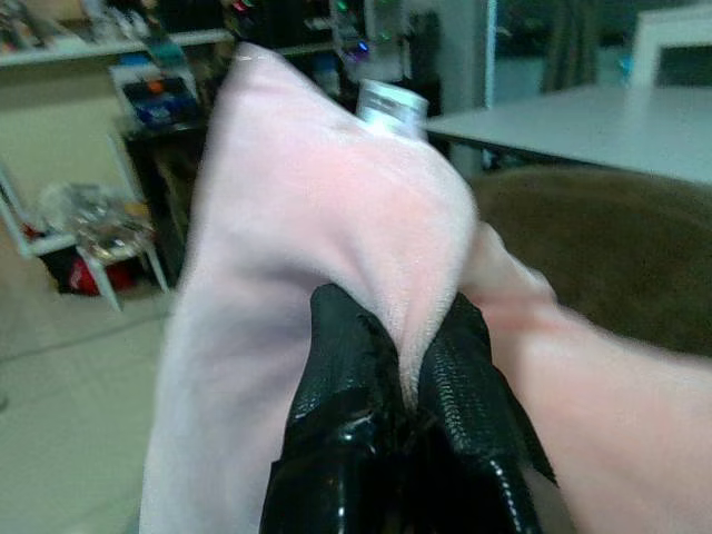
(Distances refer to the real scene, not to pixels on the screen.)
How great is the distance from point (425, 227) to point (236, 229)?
2.27 inches

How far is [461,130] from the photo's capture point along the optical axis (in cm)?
95.1

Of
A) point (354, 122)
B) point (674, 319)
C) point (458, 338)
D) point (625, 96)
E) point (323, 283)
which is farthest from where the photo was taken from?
point (625, 96)

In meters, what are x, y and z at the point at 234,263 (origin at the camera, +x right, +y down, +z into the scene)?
(-0.031, 0.000, 0.117)

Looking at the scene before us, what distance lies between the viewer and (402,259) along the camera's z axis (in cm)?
7.9

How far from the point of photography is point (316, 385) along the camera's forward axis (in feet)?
0.21

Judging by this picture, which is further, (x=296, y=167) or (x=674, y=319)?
(x=674, y=319)

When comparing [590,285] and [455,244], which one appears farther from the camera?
[590,285]

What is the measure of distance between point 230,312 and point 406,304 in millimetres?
59

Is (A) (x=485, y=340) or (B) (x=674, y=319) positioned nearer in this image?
(A) (x=485, y=340)

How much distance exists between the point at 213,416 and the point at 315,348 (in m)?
0.06

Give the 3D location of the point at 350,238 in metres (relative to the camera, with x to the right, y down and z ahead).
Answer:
(-0.001, -0.005, 0.090)

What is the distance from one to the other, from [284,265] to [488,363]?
0.185 feet

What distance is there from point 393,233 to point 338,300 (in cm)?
1.6

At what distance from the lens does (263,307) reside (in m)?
0.11

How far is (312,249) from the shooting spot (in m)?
0.10

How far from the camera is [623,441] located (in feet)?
0.29

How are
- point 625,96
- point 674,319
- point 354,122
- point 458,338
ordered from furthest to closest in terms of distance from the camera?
point 625,96
point 674,319
point 354,122
point 458,338

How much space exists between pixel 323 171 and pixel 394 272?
41 millimetres

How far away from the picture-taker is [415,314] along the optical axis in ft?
0.23

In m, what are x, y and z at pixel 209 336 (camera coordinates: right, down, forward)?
(-0.038, 0.019, 0.117)

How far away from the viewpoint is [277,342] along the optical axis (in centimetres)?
11.2

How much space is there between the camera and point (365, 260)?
3.27 inches
